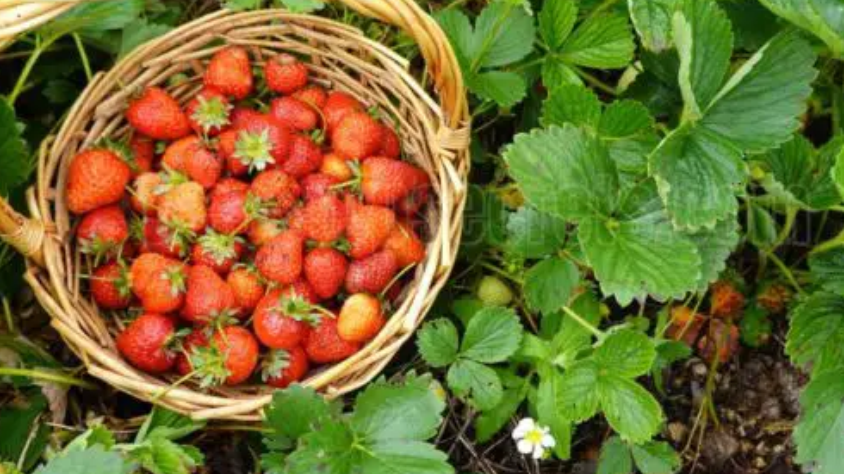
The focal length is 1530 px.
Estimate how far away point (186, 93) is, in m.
0.823
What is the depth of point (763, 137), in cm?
67.9
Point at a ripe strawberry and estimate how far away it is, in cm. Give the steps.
Position in the image: (285, 318)
Opposite edges: (259, 338), (312, 297)
Apparent size = sqrt((312 - 259)**2 + (338 - 297)**2) = 67 px
Actual size ~ 3.3 cm
Depth = focal length * actual size / apparent size = 1530 * 3.3 / 67 = 75.4 cm
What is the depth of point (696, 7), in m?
0.670
